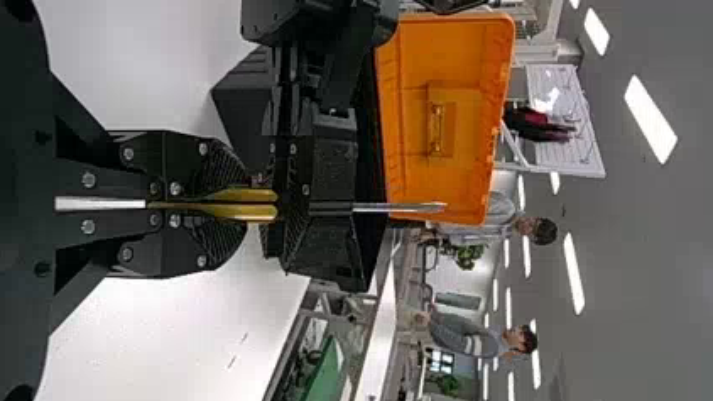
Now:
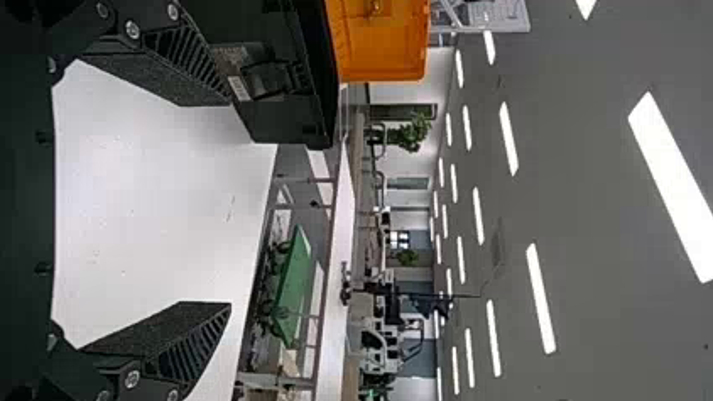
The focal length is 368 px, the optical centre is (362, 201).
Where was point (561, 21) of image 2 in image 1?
[634, 163]
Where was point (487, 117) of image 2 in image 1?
[549, 245]
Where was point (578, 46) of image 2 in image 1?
[654, 187]
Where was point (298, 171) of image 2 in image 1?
hidden
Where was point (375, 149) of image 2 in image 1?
[428, 260]
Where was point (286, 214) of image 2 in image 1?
[321, 323]
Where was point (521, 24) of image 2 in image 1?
[594, 170]
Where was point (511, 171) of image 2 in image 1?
[575, 308]
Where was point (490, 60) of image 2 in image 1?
[555, 190]
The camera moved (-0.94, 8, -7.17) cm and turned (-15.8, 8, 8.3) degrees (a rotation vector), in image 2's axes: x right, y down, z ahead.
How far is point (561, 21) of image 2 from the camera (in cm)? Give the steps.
Match in image 1: (634, 163)
Lens distortion: small
Without the rotation = (634, 163) rotated by (15.8, -8, -8.3) degrees = (564, 27)
Disparity in y = 27 - 21 = 6 px, too small to triangulate
Depth: about 393.6 cm
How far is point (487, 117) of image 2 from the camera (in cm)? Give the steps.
Match in image 1: (549, 245)
Lens distortion: small
Without the rotation = (549, 245) rotated by (15.8, -8, -8.3) degrees = (487, 121)
Disparity in y = 121 - 117 = 4 px, too small to triangulate
Depth: about 696.0 cm
